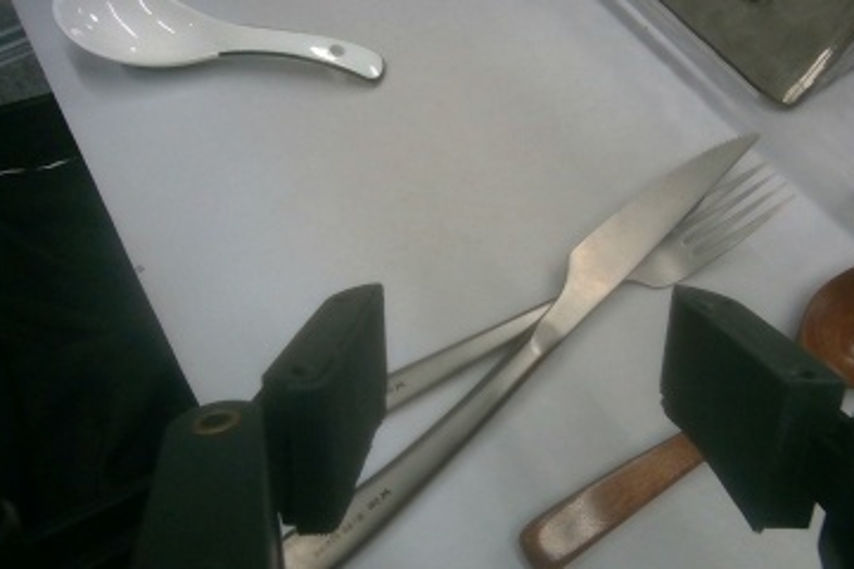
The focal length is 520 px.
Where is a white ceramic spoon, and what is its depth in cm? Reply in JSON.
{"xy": [138, 32], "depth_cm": 22.0}
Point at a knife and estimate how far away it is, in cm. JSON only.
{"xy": [610, 252], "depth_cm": 19.0}
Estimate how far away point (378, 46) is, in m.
0.238
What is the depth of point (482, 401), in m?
0.174
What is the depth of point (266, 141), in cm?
21.6
